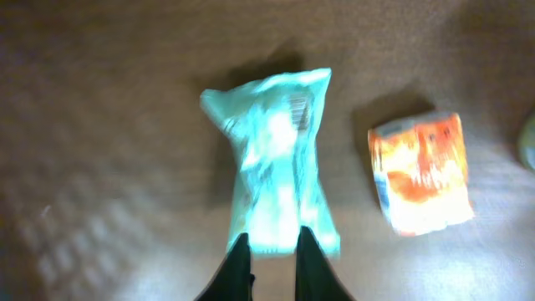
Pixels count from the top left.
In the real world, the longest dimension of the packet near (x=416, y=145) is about 80 millimeters.
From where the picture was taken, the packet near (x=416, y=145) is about 171 millimeters away.
